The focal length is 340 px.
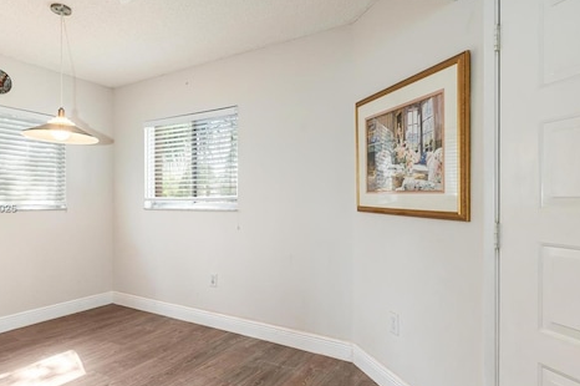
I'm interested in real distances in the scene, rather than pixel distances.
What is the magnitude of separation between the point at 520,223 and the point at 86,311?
13.8 feet

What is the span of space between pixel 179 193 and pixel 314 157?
165 cm

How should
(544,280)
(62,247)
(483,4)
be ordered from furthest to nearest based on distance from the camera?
(62,247) → (483,4) → (544,280)

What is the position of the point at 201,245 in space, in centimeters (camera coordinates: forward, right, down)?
(352, -96, 57)

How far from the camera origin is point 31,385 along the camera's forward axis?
214 cm

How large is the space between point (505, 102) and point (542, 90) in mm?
158

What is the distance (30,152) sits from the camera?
3.37m

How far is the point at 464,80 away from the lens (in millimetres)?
1799

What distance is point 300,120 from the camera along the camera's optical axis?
119 inches

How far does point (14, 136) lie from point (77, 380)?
253 cm

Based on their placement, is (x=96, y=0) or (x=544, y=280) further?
(x=96, y=0)

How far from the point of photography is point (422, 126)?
2.07m

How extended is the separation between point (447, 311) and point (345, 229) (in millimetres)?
1052

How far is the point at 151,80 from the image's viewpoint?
3.92m

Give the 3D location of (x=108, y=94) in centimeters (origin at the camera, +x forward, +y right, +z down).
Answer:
(415, -230, -124)

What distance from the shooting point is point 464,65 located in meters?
1.80

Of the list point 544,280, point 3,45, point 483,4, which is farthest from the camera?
point 3,45

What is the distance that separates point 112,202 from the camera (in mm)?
4153

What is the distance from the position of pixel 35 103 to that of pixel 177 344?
9.46 feet

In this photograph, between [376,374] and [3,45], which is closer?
[376,374]

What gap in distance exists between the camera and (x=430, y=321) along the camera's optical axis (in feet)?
6.59

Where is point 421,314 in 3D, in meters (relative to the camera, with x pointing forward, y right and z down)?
(2.07, 0.76, 0.72)

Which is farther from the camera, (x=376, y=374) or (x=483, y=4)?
(x=376, y=374)
